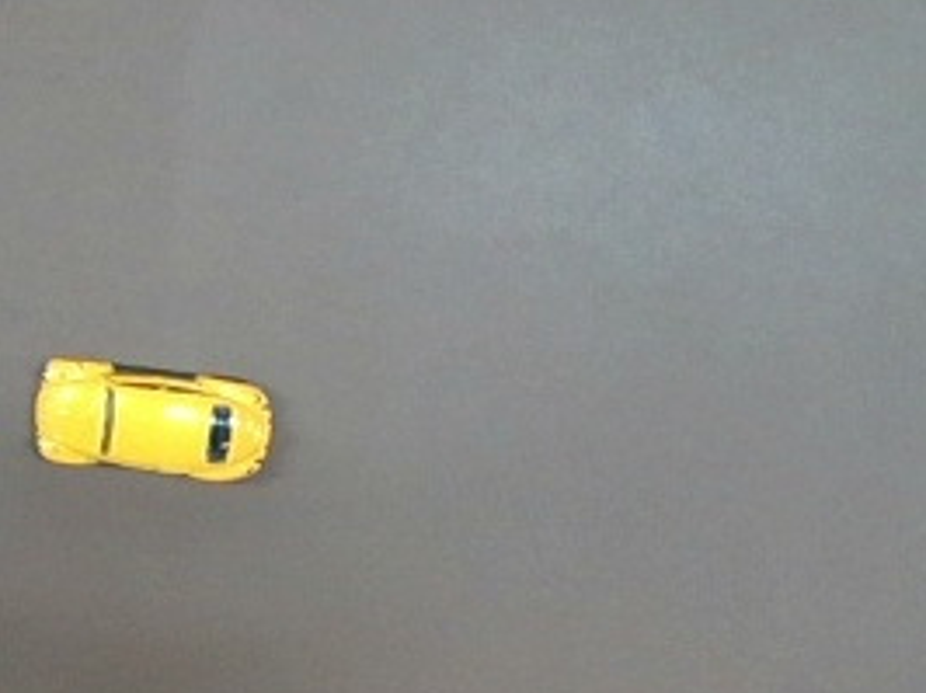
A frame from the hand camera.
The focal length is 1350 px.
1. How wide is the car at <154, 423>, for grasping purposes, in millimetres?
42 mm
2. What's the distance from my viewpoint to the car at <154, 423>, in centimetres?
57.8 cm
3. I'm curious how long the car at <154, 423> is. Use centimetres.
10.6 cm
